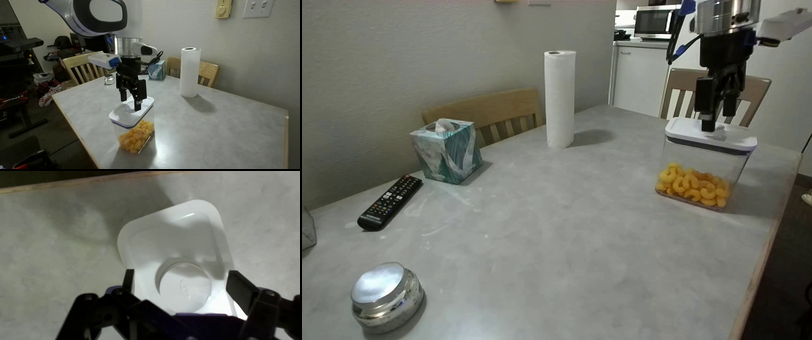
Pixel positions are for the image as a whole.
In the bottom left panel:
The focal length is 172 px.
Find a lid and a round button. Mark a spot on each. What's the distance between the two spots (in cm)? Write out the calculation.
Lid: pixel (173, 234), depth ≈ 17.2 cm
Round button: pixel (185, 288), depth ≈ 17.5 cm
Offset across the image ≈ 5.6 cm
Depth offset = 17.5 - 17.2 = 0.3 cm
Total distance = √(offset across the image² + depth offset²) = √(5.6² + 0.3²) = 5.6 cm
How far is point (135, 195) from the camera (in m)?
0.322
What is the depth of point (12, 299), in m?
0.380
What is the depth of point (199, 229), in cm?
16.8
